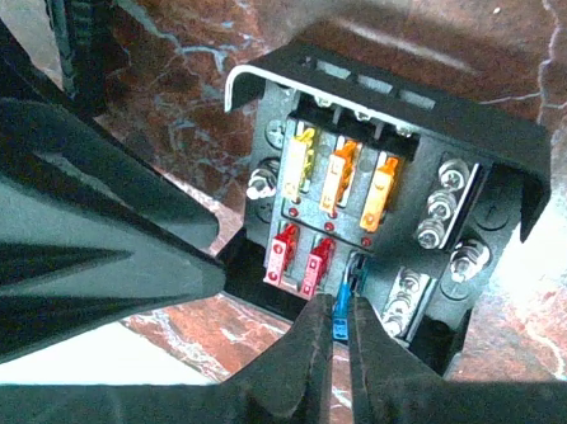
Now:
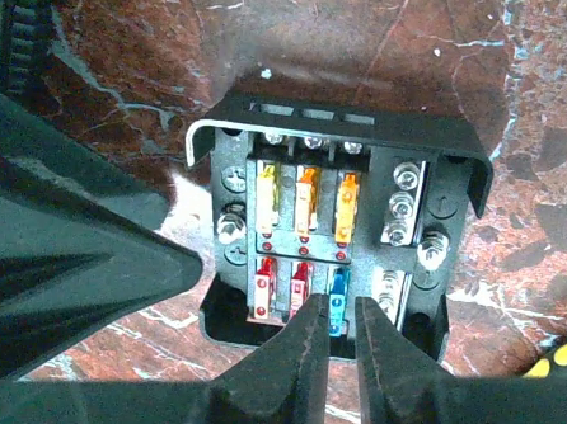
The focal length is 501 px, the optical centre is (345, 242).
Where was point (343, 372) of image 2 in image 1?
hidden
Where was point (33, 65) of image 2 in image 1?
[95, 14]
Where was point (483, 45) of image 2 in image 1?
out of view
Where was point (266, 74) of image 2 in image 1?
out of view
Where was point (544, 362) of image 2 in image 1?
out of view
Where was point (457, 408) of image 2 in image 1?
on the gripper
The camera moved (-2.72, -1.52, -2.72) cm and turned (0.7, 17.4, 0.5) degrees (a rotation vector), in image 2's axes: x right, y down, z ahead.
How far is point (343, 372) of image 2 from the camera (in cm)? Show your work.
Same point in image 1: hidden, so can't triangulate
Depth by eye ≈ 22.9 cm
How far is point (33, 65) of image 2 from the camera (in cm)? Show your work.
Same point in image 1: (95, 14)
Lens distortion: small
Corrected for the turn = (95, 14) rotated by (-0.7, -17.4, -0.5) degrees = (-137, -29)
Shift in x = -137 - 33 = -170 px
Pixels from centre = -137 - 345 = -482 px
Depth = (focal length * move right - pixels from centre * move ahead) / shift = (501 * (-2.72) - (-482) * (-2.72)) / (-170) = (-1362.72 - 1311.04) / (-170) = -2673.76 / (-170) = 15.7 cm
